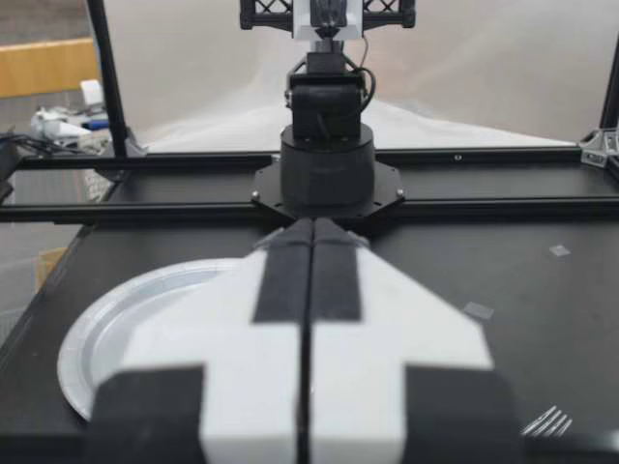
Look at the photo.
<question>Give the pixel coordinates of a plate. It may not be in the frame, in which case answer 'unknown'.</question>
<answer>column 107, row 338</answer>
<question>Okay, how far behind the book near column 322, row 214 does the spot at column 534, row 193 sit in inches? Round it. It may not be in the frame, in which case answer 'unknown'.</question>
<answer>unknown</answer>
